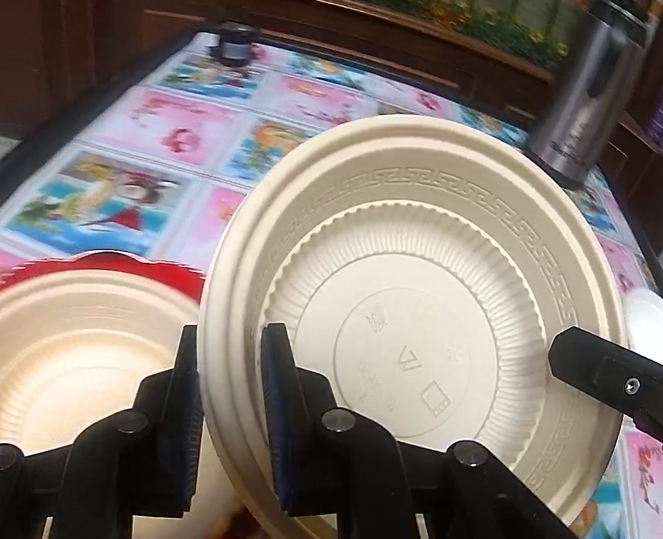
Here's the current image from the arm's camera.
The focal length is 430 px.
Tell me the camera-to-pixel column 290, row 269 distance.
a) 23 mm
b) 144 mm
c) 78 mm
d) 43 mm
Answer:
b)
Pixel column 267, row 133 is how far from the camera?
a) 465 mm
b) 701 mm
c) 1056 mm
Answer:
a)
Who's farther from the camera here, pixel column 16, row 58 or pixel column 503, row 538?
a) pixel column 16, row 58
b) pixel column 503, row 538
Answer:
a)
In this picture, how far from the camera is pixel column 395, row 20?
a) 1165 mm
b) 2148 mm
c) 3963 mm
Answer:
a)
